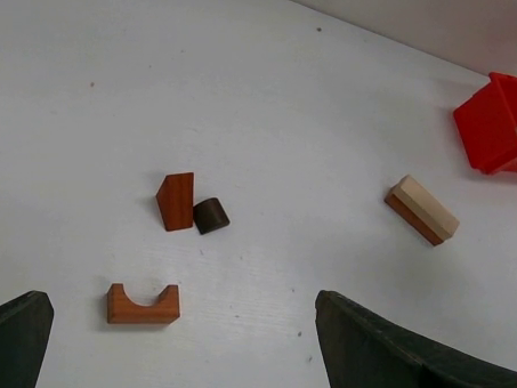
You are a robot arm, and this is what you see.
Q1. How much does the wrist need to advance for the fingertips to be even with the orange arch block seen at <143, 304>? Reply in plain English.
A1. Something like 13.8 cm.

Q2. How much does the wrist need to advance for the fingertips to be even with the reddish wedge? Reply in plain English.
A2. Something like 22.7 cm.

Q3. How much does the wrist need to advance for the fingertips to be even with the small dark block seen at <211, 215>? Reply in plain English.
A3. Something like 22.7 cm.

Q4. For alignment with the small dark block seen at <211, 215>, would you move the gripper left or right? Reply in plain English.
A4. Should be right.

Q5. What lateral correction lines the TCP up with the orange arch block seen at <143, 304>? Reply in plain English.
A5. It's 4.4 cm left.

Q6. Relative to the gripper, how far over to the left or right is the reddish wedge? Reply in plain English.
A6. About 1.5 cm left, I think.

